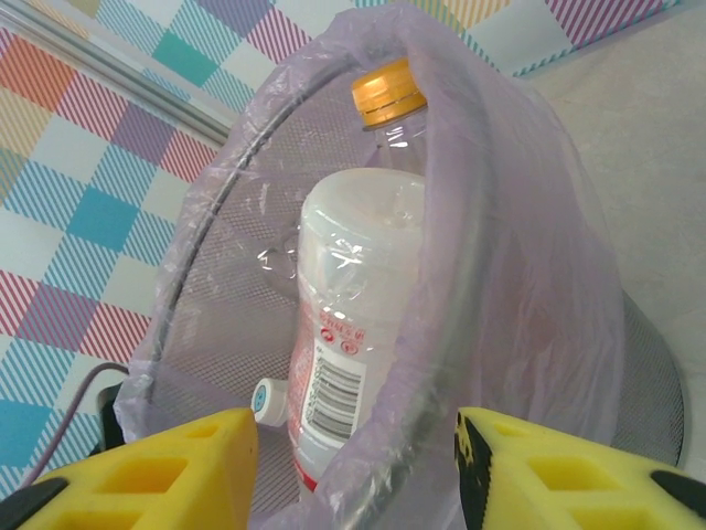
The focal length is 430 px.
The planar move that aligns the end effector with the orange-capped bottle at (x=388, y=94) is one centimetre right and six centimetres up.
Only counting the approach direction, the orange-capped bottle at (x=388, y=94) is forward of the fingertip plane by ten centimetres.
Only counting the approach direction, the barcode-labelled bottle at (x=342, y=320) is forward of the fingertip plane by six centimetres.
